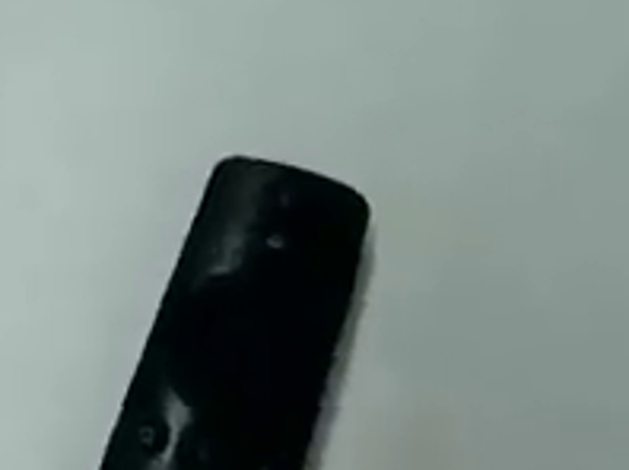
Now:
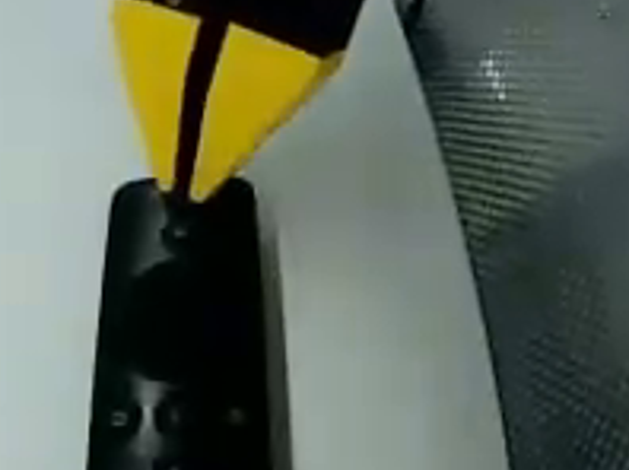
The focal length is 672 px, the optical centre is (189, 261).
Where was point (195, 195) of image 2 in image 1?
moved
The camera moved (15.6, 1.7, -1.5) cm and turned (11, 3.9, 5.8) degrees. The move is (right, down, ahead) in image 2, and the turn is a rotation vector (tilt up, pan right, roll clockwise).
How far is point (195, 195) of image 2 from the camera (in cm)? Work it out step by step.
Match in image 1: it moved, so can't triangulate
Estimated depth ≈ 15.9 cm
